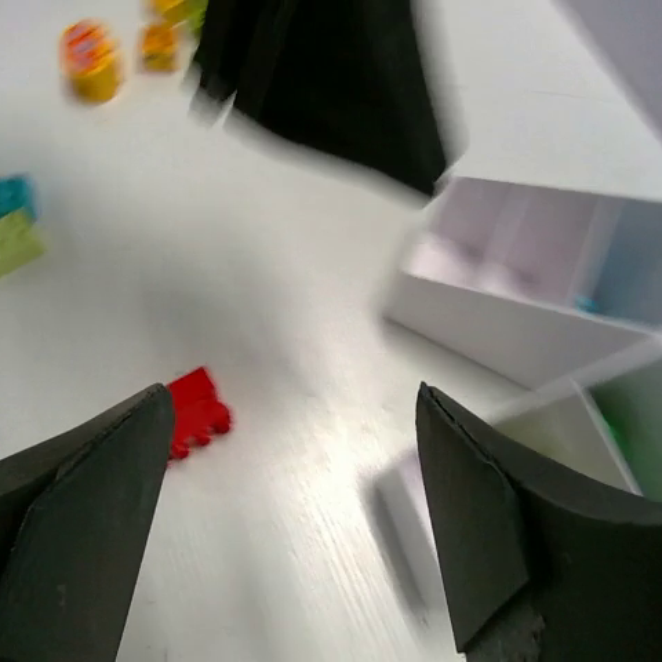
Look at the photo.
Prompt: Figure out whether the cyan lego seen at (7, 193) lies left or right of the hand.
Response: Left, no doubt.

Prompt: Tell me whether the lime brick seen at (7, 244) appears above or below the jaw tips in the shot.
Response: The lime brick seen at (7, 244) appears above the jaw tips in the shot.

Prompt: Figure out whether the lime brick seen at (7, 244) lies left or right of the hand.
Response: Left, no doubt.

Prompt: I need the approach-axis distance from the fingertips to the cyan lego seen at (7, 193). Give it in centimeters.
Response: 25.1 cm ahead.

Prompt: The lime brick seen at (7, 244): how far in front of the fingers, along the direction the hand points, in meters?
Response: The lime brick seen at (7, 244) is 0.213 m ahead.

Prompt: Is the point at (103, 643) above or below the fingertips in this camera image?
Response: The point at (103, 643) appears below the fingertips in the camera image.

